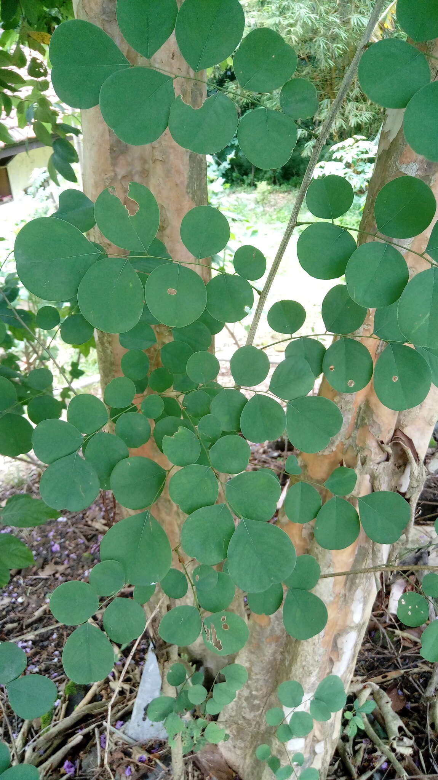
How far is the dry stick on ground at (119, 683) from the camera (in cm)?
86.7
